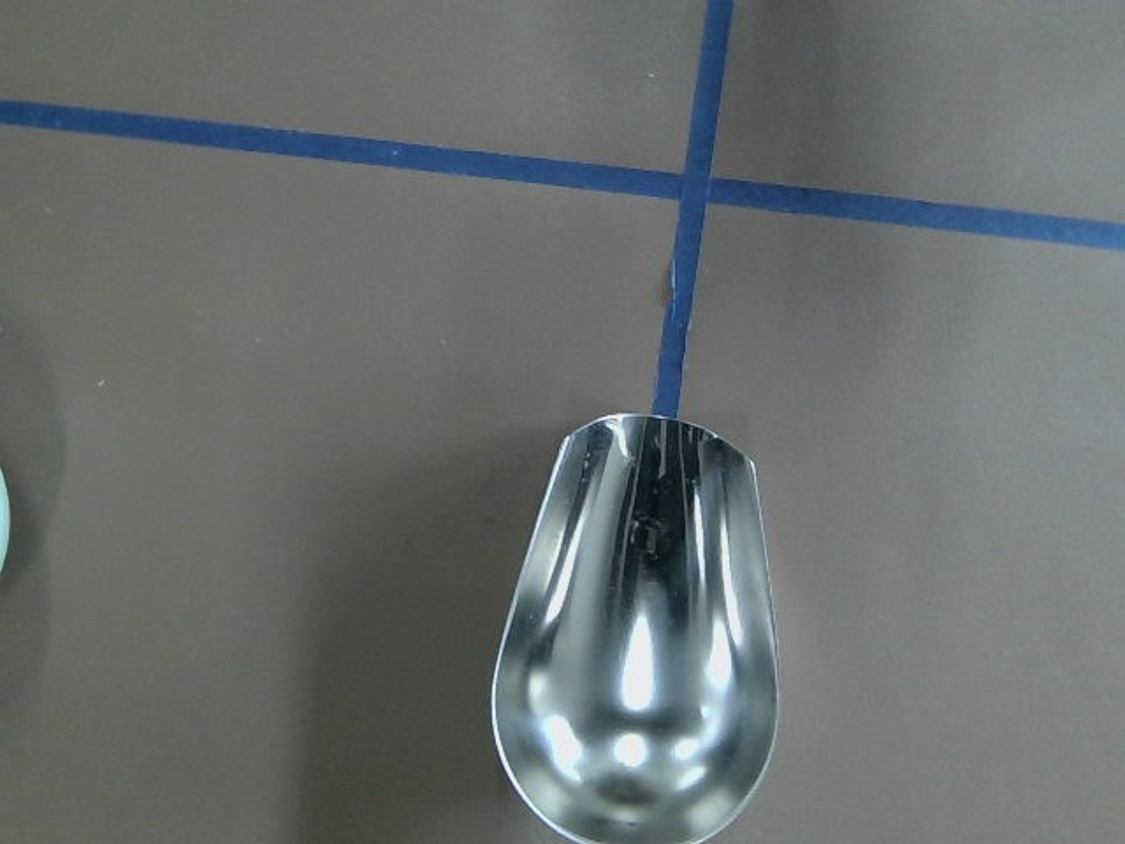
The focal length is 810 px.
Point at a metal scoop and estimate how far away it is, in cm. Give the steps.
Position in the image: (635, 684)
Endpoints: (505, 629), (774, 629)
Size in pixels = 774 - 505 = 269 px
True size ≈ 9.6 cm
Distance = focal length * true size / size in pixels = 810 * 9.6 / 269 = 28.9 cm
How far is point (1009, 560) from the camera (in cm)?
30.7
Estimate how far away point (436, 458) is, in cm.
31.9
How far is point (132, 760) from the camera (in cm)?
32.5
